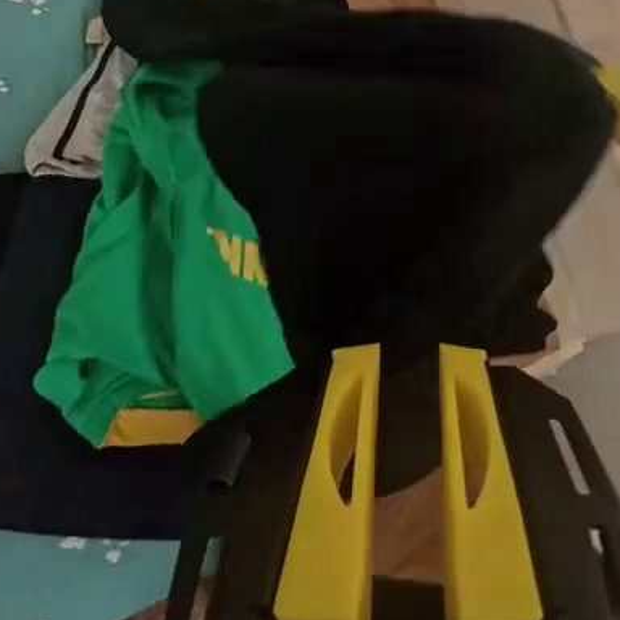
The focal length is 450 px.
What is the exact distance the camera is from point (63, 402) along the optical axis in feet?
1.134

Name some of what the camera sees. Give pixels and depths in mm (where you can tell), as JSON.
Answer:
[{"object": "green shirt", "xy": [155, 278], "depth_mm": 393}, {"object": "black pants", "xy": [397, 165]}]

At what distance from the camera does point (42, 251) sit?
0.371 metres

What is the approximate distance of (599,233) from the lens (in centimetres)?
92.7

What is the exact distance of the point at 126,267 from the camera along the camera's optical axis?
378mm

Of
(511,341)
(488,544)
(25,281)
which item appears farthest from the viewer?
(511,341)

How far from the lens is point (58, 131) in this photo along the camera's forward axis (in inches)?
16.36

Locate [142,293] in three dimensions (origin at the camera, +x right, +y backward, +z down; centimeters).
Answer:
(-14.2, -38.0, -1.6)

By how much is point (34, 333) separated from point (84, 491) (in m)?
0.137

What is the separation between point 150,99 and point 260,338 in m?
0.268

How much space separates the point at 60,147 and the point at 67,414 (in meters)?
0.247

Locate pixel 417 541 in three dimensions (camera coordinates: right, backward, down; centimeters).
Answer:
(28.6, -116.8, 66.4)

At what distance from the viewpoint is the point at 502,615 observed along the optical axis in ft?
0.177

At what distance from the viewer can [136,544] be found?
0.364 m

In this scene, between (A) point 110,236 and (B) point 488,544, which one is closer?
(B) point 488,544

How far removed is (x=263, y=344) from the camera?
0.452m

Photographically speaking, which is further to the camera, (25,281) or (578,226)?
(578,226)

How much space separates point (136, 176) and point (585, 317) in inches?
40.25
